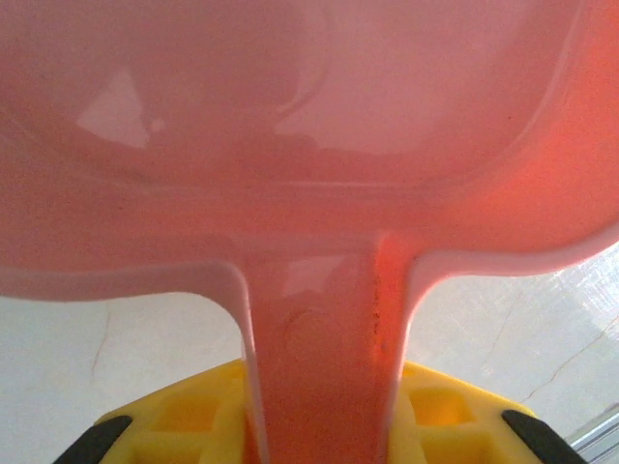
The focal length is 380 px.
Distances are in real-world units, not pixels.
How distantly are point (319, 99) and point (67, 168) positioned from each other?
5.6 cm

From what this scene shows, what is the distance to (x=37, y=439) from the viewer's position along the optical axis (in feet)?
0.409

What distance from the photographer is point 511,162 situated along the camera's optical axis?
0.086m

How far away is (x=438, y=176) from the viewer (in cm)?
9.0

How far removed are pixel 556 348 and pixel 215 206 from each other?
174 mm

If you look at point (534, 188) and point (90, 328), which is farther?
point (90, 328)

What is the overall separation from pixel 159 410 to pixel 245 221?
0.036 m

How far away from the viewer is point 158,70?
7.7cm

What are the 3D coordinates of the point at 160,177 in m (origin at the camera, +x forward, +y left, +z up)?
(0.083, 0.033, 0.012)

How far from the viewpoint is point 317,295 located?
6.3cm

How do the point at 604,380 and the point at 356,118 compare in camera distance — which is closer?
the point at 356,118

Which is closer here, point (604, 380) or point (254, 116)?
point (254, 116)

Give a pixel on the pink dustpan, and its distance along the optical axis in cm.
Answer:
(309, 126), 8.5 cm

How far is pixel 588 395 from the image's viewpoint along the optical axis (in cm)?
20.7

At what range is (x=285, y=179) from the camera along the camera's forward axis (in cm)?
8.7

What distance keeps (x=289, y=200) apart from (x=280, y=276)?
2.5cm

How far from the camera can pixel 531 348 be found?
168 mm

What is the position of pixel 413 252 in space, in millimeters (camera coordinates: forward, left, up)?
(61, -16, -3)
